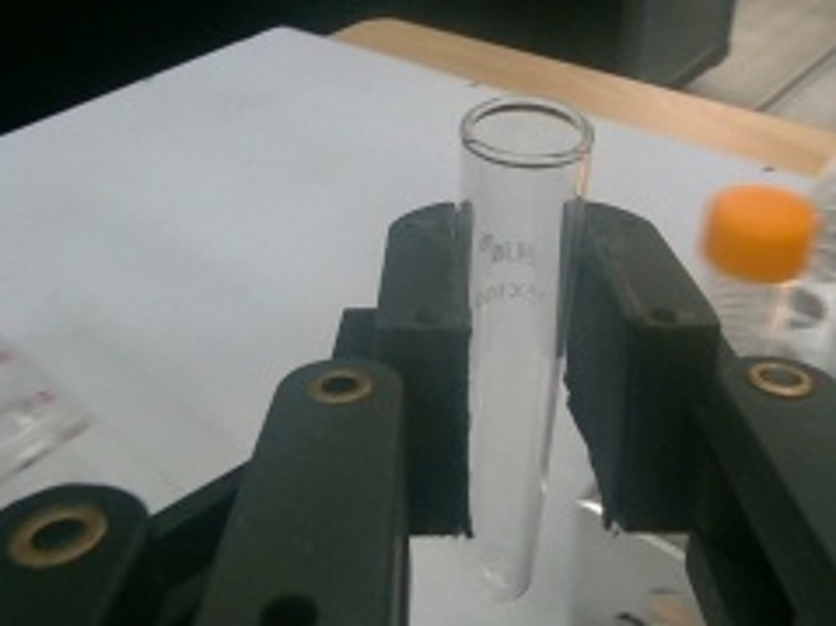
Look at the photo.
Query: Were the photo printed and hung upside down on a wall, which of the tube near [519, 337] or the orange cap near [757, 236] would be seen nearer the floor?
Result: the orange cap
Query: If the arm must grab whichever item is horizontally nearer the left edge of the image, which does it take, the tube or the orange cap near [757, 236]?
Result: the tube
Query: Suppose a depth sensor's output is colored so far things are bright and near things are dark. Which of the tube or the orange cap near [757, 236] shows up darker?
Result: the tube
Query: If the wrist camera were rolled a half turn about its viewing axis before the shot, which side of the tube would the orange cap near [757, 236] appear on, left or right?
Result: left
